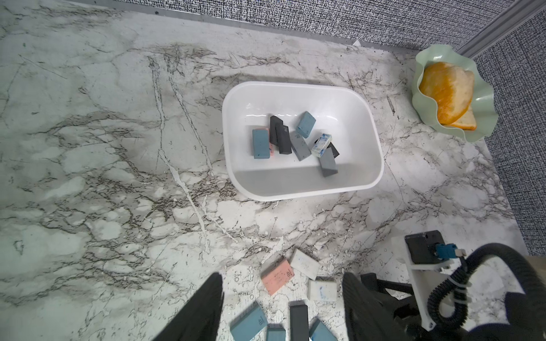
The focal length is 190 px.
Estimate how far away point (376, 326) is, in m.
0.062
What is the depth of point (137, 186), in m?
0.254
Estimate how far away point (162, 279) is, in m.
0.237
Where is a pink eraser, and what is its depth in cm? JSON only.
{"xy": [279, 276], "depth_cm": 26.6}
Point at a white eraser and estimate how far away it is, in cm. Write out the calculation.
Position in the image: (302, 263)
Edge pixels: (292, 257), (317, 272)
Apparent span = sqrt((317 - 292)^2 + (272 - 257)^2) = 29 px
Physical span ≈ 4.3 cm
Depth = focal length * physical span / apparent span = 190 * 4.3 / 29 = 28.2 cm
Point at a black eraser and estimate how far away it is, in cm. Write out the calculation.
Position in the image: (283, 136)
Edge pixels: (282, 125), (285, 154)
Apparent span = sqrt((285 - 282)^2 + (154 - 125)^2) = 29 px
Physical span ≈ 4.4 cm
Depth = focal length * physical span / apparent span = 190 * 4.4 / 29 = 28.8 cm
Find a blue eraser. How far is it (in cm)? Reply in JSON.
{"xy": [308, 121], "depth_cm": 33.6}
